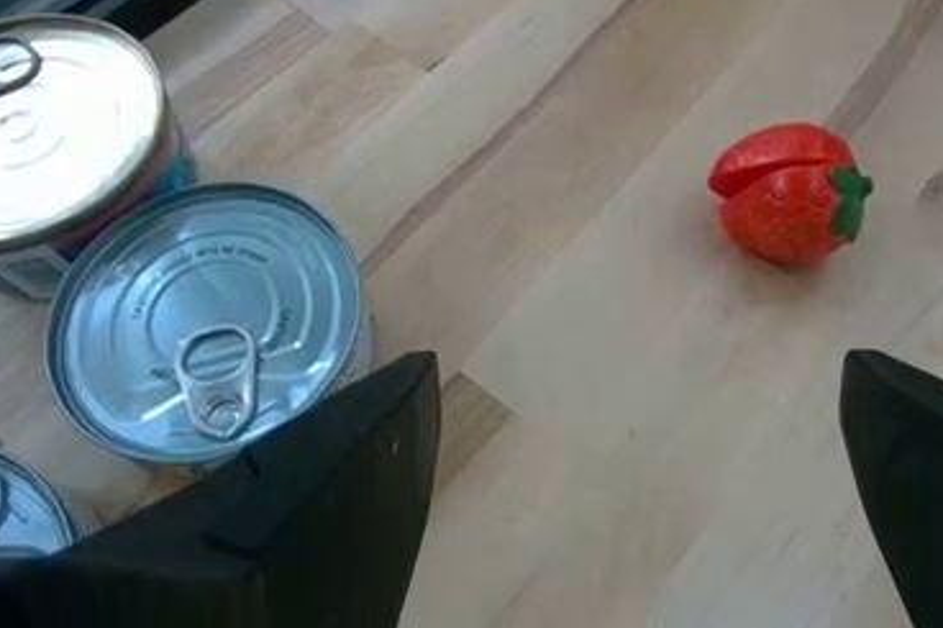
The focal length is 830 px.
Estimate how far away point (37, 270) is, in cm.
24.1
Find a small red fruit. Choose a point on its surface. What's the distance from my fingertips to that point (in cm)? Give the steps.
Where the fingertips would meet: pixel (647, 381), depth ≈ 11.0 cm
Small red fruit: pixel (782, 147), depth ≈ 26.5 cm
Ahead = object depth − fingertip depth = 26.5 − 11.0 = 15.5 cm
Right of the fingertips ≈ 5.8 cm
Down from the fingertips ≈ -4.7 cm
Total distance = √(ahead² + right² + down²) = √(15.5² + 5.8² + (-4.7)²) = 17.2 cm
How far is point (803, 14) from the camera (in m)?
0.348
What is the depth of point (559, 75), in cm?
32.4
